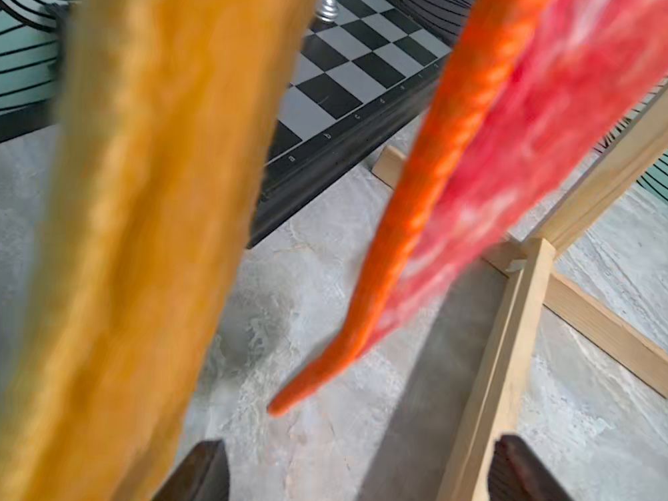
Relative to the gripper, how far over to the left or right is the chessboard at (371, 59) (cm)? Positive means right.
+1.4
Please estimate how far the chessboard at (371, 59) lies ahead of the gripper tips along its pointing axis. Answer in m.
0.346
